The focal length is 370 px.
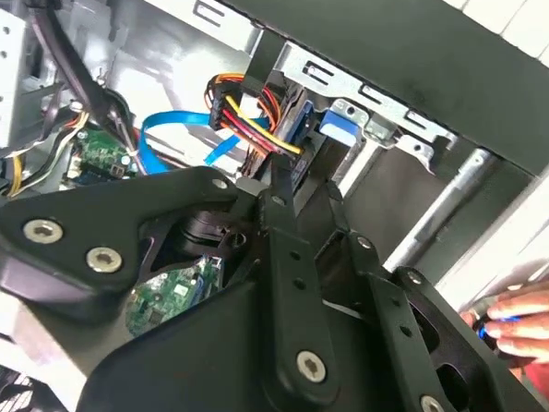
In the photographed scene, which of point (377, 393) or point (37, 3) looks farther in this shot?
point (37, 3)

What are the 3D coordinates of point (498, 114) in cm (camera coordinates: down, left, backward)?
(-3.7, -8.9, -14.4)

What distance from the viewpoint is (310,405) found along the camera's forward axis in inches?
2.36

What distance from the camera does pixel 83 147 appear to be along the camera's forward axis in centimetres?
32.7

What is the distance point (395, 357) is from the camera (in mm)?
77

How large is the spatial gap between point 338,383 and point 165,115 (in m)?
0.168

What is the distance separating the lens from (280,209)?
11.8 centimetres

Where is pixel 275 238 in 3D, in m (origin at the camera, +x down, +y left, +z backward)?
(0.009, 0.000, -0.096)

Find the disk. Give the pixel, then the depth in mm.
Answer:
(304, 139), 173 mm

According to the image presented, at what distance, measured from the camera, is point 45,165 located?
0.332 meters

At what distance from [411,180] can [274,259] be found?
0.179 meters

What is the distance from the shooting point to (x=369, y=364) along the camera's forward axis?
82mm

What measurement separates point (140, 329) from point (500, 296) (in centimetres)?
40.9

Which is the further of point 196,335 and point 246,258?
point 246,258

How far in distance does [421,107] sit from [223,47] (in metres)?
0.207

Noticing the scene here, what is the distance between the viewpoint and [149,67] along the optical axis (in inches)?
12.20

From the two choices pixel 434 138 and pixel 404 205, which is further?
pixel 404 205

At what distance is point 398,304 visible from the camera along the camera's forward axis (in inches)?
3.79
